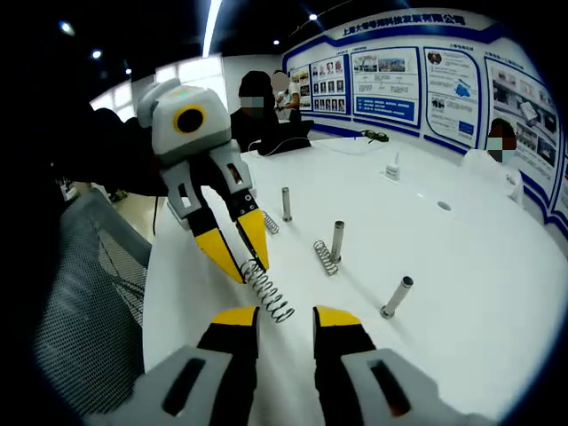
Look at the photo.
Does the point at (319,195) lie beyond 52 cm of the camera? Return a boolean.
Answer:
False
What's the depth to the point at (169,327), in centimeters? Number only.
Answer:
15.6
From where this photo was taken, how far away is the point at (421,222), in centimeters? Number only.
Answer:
28.1
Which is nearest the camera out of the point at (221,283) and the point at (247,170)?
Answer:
point at (247,170)
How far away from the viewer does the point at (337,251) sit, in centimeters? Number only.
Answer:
22.1
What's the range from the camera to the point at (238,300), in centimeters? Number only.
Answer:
19.2
